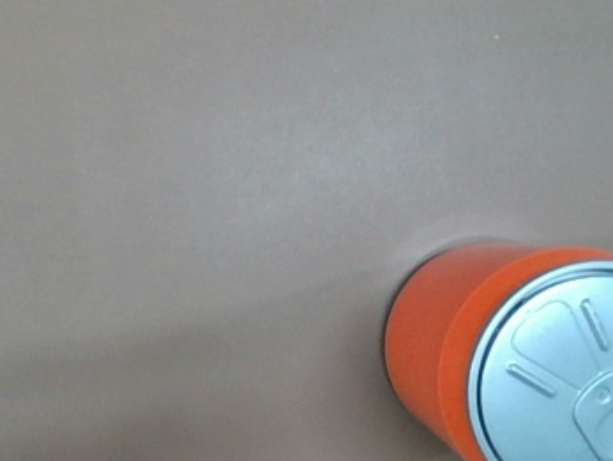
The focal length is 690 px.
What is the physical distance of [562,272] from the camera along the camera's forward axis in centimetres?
44.4

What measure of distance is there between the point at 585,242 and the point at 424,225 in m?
0.148

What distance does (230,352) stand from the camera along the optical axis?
62.0cm

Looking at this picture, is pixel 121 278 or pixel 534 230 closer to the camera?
pixel 121 278

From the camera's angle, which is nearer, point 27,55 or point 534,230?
point 27,55

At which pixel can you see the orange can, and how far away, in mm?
[559, 380], 441 mm

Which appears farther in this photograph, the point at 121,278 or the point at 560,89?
the point at 560,89

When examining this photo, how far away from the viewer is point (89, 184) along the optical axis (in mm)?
607

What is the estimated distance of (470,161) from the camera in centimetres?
64.3

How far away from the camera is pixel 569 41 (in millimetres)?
652

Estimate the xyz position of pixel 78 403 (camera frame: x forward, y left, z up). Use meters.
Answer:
(0.605, 0.211, -0.160)

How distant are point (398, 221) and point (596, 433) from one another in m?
0.257

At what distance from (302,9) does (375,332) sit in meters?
0.296

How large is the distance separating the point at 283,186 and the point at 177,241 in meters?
0.108

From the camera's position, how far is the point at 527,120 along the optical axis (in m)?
0.648

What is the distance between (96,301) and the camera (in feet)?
1.992

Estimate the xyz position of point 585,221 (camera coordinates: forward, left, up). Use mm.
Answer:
(653, -250, 6)

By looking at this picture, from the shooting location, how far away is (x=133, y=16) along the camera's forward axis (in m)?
0.612
